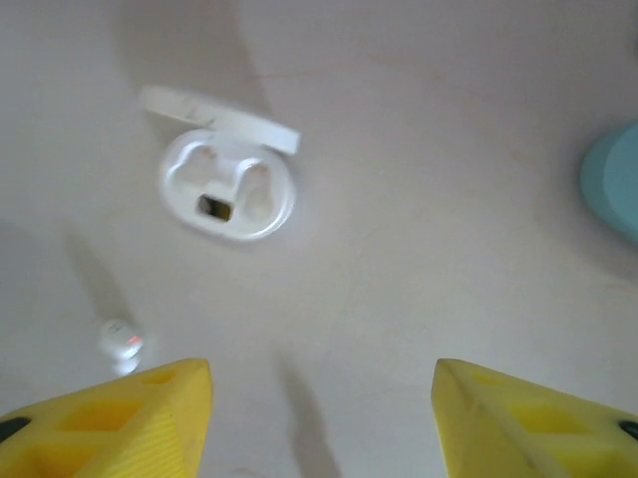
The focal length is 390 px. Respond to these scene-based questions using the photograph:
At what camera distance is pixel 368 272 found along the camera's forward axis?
17.3cm

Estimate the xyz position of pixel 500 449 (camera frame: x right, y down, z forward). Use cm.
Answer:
(2.9, 3.3, 6.1)

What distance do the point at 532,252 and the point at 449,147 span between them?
0.055 m

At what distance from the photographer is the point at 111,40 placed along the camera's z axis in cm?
18.4

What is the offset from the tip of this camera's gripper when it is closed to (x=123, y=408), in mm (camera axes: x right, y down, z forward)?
(-37, -2, -22)

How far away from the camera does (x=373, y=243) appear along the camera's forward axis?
0.561 feet

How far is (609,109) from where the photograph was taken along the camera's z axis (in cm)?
14.7

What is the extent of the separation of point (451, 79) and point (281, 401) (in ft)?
0.536

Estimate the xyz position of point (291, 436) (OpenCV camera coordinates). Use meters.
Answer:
(-0.012, 0.097, 0.190)

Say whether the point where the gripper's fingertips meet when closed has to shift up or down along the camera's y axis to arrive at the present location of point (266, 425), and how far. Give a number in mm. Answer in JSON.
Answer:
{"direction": "down", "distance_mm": 59}

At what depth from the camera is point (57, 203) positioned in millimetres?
201

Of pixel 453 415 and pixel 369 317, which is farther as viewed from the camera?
pixel 369 317

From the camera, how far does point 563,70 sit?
14.8 centimetres

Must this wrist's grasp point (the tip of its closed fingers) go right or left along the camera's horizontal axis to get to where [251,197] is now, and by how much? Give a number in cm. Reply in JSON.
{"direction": "left", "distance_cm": 2.8}

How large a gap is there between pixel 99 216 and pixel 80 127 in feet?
0.147

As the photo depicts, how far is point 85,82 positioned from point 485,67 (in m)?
0.184

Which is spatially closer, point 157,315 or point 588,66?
point 588,66

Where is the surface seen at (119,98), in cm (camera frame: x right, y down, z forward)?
(-9.5, -6.8, 18.7)

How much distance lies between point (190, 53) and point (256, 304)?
11.9 cm

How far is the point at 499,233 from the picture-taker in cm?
16.0

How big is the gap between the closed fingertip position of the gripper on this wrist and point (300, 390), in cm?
10.1

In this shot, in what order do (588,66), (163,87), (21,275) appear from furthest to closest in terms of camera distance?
1. (21,275)
2. (163,87)
3. (588,66)

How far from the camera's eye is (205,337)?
0.633 feet

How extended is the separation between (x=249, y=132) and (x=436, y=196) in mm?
83

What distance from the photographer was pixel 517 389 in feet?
0.244

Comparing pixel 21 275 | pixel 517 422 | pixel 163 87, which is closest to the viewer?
pixel 517 422
